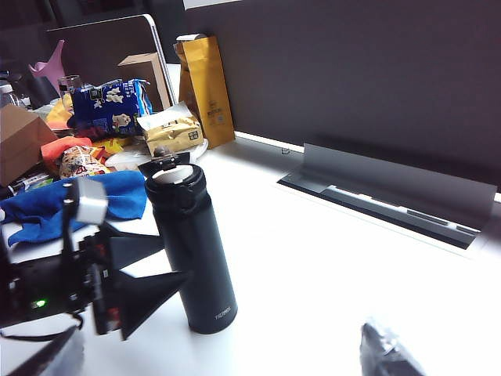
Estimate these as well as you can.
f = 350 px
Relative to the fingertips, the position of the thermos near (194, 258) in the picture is higher.
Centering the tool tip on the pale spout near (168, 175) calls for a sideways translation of 8.3cm to the left.
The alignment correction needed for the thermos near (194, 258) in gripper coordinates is 6.1cm to the left and 18.5cm down.
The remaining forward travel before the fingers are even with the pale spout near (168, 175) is 24.6cm.
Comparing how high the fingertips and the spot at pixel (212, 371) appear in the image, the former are higher.
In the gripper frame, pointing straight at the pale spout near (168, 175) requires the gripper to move down.
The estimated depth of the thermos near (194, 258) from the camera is 38.4cm.
